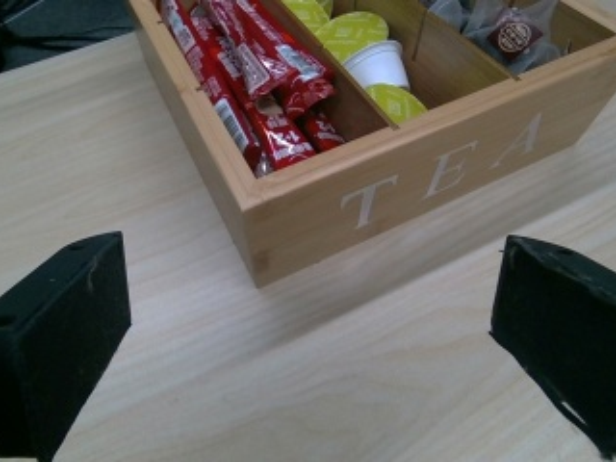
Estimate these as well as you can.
Question: Tell me how far into the scene the box @ (405, 181) sits, measured from the camera. Answer in a sentence.
Answer: The distance from the camera to the box @ (405, 181) comes out to 0.213 m.

Question: How far back from the lens is the point at (149, 343)? Answer in a sentence.
Answer: From the lens, the point at (149, 343) is about 0.209 m away.

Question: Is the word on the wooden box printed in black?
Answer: No, the word on the wooden box is in white letters.

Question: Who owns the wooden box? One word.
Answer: Unknown

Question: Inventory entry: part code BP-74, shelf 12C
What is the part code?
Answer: It's BP-74

Question: Relative to the camera, is the point at (324, 355) nearer than the point at (199, 203)?
Answer: yes

Question: depth of the point at (33, 193)
Answer in a sentence.
Answer: The point at (33, 193) sits 0.261 m from the camera.

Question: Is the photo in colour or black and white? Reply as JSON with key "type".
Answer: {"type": "colour"}

